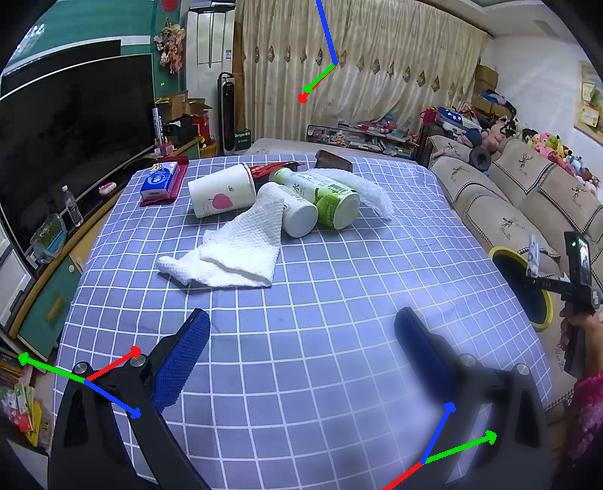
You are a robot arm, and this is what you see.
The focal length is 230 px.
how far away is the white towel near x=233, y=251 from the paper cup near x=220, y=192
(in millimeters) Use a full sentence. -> distance from the paper cup near x=220, y=192 to the white towel near x=233, y=251 is roughly 87 millimetres
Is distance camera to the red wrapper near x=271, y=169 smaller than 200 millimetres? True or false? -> False.
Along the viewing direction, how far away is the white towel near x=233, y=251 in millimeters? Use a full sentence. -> The white towel near x=233, y=251 sits 251 millimetres from the camera.
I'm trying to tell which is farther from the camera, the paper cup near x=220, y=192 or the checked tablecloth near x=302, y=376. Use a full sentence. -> Ranking the paper cup near x=220, y=192 and the checked tablecloth near x=302, y=376 by depth, the farther comes out as the paper cup.
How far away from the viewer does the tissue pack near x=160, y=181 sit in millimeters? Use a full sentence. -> The depth at the tissue pack near x=160, y=181 is 327 millimetres.
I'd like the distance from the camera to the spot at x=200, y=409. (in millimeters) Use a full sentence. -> The spot at x=200, y=409 sits 136 millimetres from the camera.
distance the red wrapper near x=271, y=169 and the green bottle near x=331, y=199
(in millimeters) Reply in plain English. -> Straight-line distance, the red wrapper near x=271, y=169 to the green bottle near x=331, y=199: 137 millimetres.
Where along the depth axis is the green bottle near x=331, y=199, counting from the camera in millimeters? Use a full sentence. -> The camera sees the green bottle near x=331, y=199 at a depth of 276 millimetres.
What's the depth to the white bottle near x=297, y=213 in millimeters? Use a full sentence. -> The range from the camera to the white bottle near x=297, y=213 is 266 millimetres.
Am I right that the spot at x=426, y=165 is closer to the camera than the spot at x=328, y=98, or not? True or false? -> True.
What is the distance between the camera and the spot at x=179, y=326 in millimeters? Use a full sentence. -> The depth of the spot at x=179, y=326 is 187 millimetres.
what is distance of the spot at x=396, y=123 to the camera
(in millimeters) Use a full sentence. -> The distance between the lens and the spot at x=396, y=123 is 2373 millimetres.
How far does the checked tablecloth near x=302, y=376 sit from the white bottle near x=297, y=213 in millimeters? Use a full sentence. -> The actual distance between the white bottle near x=297, y=213 and the checked tablecloth near x=302, y=376 is close to 175 millimetres.
